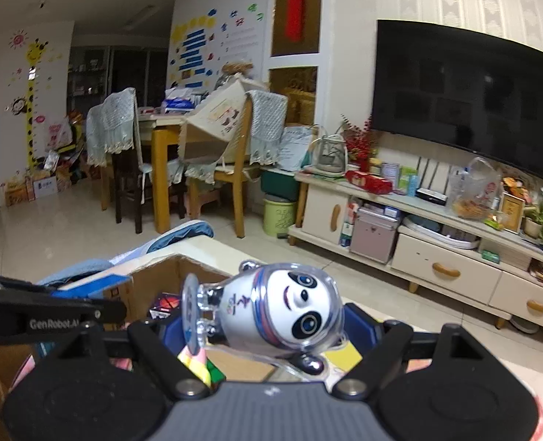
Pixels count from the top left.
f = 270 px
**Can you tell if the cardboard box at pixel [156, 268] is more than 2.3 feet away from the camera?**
No.

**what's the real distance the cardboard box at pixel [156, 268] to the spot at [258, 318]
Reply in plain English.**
Close to 0.8 feet.

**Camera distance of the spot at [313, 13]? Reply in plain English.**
Roughly 4.6 feet.

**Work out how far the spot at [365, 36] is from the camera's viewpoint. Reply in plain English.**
Roughly 4.1 feet.

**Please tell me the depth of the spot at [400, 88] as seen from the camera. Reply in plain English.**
Roughly 3.9 feet.

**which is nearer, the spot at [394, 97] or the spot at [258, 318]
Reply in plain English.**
Going with the spot at [258, 318].

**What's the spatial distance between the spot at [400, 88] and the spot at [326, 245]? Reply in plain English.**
Just about 3.1 feet.

